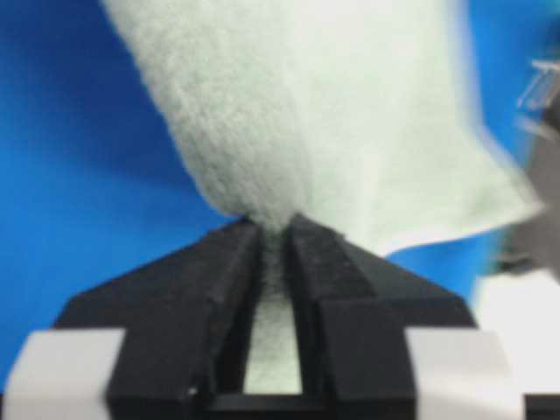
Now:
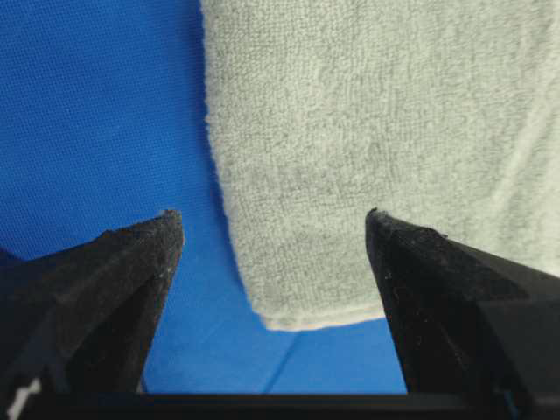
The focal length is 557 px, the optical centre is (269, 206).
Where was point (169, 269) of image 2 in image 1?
on the gripper
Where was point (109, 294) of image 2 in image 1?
on the gripper
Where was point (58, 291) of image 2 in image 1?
on the gripper
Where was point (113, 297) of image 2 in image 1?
on the gripper
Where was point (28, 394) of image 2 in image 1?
on the gripper
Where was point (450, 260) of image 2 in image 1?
on the gripper
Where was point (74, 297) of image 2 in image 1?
on the gripper
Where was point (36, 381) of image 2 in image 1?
on the gripper
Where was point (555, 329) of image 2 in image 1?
on the gripper
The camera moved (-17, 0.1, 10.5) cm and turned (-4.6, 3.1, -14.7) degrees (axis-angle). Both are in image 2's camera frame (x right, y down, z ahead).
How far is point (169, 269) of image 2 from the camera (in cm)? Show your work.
Match in image 1: it moves with the camera, so can't triangulate
Estimated depth ≈ 15.4 cm
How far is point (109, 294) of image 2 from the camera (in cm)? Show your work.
Match in image 1: it moves with the camera, so can't triangulate
Estimated depth ≈ 11.1 cm
